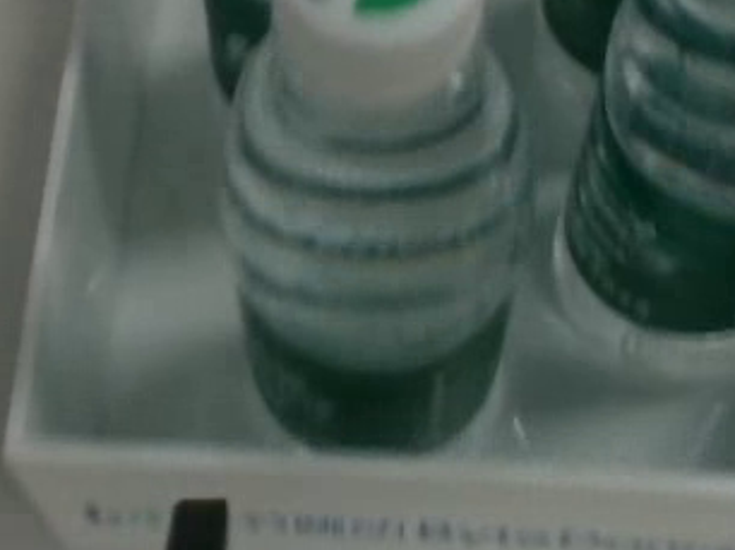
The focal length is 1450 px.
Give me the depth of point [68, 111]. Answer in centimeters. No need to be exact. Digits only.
33
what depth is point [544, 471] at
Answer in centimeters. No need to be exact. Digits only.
30
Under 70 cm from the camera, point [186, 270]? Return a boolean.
True
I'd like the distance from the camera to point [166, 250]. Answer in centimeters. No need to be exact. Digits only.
40
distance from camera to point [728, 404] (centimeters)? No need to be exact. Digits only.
38
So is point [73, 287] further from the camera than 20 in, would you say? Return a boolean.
False
